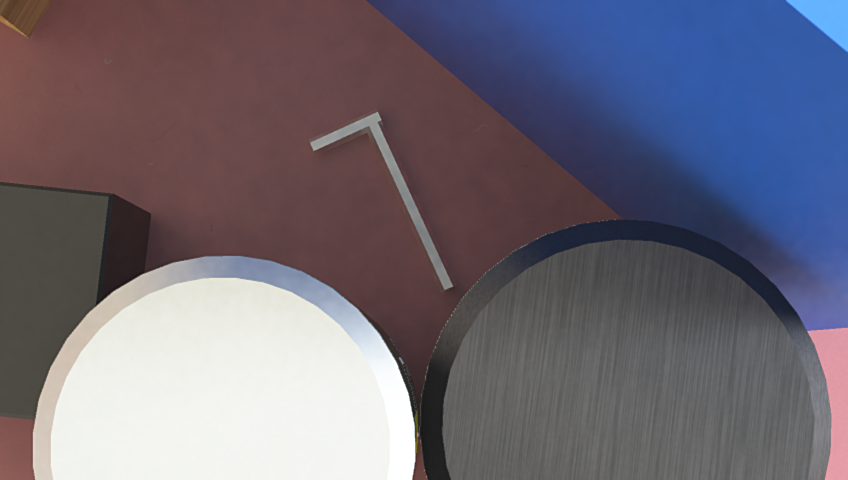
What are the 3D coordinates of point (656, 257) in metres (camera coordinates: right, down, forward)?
(0.041, 0.003, 0.297)

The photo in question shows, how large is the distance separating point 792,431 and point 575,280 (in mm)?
47

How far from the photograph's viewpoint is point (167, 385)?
283mm

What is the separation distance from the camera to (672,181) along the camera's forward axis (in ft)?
1.062

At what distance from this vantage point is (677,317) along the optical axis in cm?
29.6

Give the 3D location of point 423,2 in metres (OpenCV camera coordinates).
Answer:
(0.000, -0.051, 0.356)

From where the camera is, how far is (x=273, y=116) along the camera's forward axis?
0.410 meters

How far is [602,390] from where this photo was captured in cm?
29.5

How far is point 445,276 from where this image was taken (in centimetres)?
40.3

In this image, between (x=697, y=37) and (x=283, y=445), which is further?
(x=283, y=445)

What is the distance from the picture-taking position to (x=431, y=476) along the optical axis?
29.7cm

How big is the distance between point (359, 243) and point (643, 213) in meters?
0.072

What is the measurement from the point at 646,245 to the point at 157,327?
0.287 ft

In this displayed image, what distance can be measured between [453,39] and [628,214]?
2.50 inches

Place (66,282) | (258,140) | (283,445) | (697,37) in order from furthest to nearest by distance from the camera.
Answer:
(258,140) > (66,282) > (283,445) > (697,37)

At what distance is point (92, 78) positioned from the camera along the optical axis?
0.411m

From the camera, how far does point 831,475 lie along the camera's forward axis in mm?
403

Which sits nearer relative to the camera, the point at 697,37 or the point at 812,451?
the point at 697,37

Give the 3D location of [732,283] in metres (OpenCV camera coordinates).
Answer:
(0.055, 0.008, 0.296)

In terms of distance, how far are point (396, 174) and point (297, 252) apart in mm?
31

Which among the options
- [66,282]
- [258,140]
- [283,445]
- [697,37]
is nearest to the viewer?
[697,37]

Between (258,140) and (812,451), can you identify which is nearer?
(812,451)

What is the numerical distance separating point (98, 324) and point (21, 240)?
0.262ft
